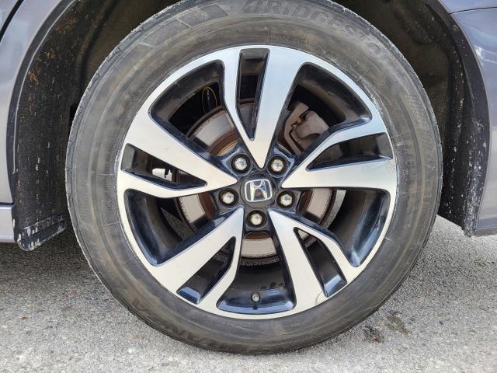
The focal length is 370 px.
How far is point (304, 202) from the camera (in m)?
0.705
